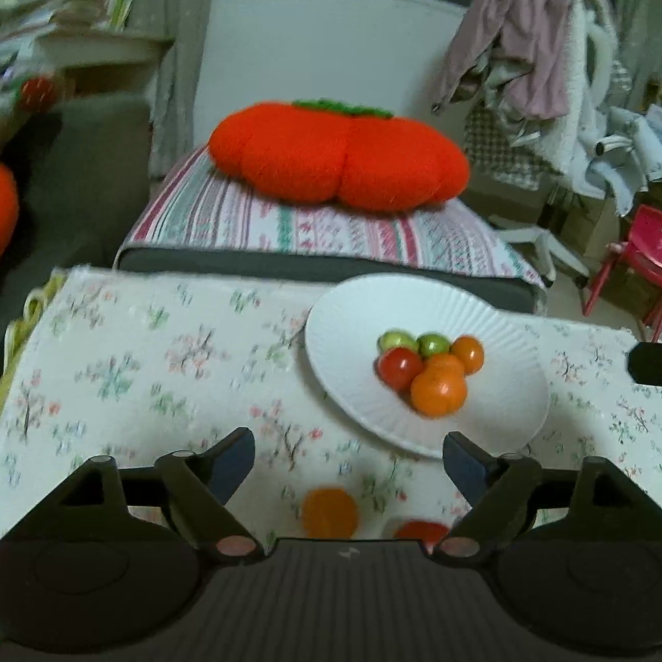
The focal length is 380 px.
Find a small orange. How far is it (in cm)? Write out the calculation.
Position in the image: (468, 350)
Opposite edges: (458, 337), (480, 368)
Size in the image = √((480 − 458)² + (368 − 337)²) = 38 px
Actual size ≈ 3.5 cm
Distance = focal length × actual size ÷ size in the image = 380 × 3.5 ÷ 38 = 35.0 cm
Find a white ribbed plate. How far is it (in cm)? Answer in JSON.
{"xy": [505, 410], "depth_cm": 29.4}
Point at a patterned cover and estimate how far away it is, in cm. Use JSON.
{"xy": [137, 368], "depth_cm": 27.6}
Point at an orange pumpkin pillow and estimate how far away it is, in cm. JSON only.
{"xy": [307, 153], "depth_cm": 38.4}
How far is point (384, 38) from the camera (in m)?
1.363
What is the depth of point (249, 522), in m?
0.211
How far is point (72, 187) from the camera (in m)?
0.357
